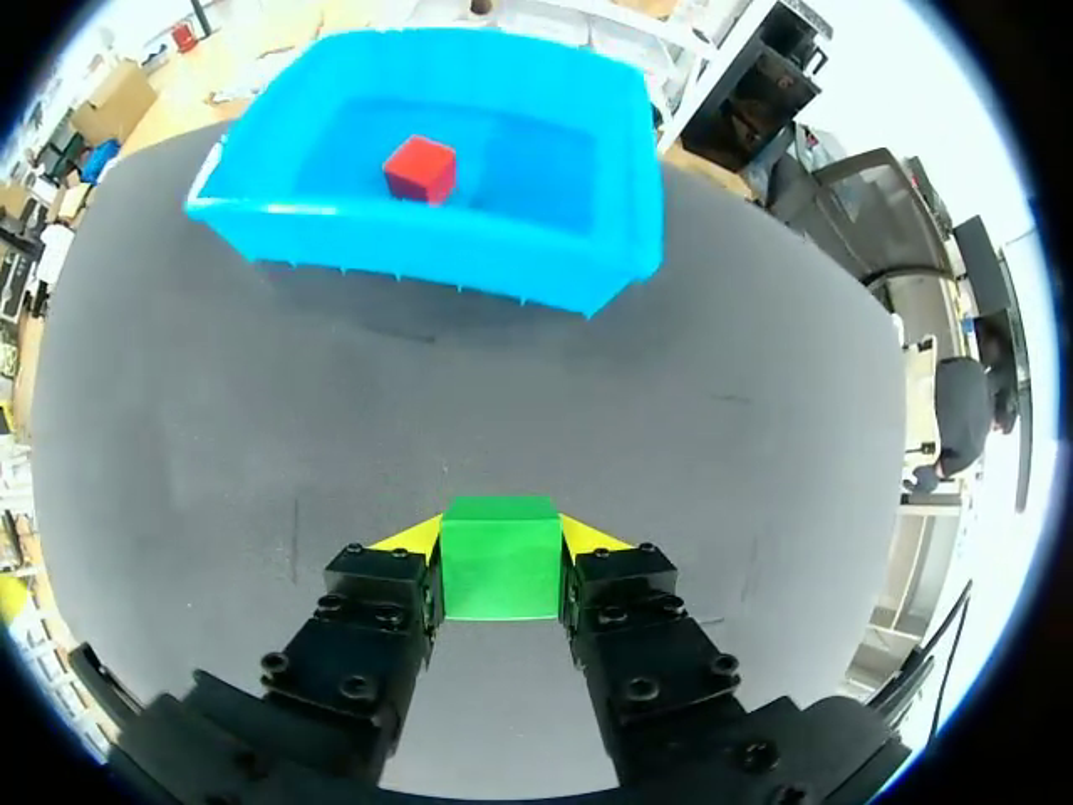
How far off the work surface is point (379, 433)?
0.000 m
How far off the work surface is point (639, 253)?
0.072 m
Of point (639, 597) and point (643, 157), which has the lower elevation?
point (643, 157)
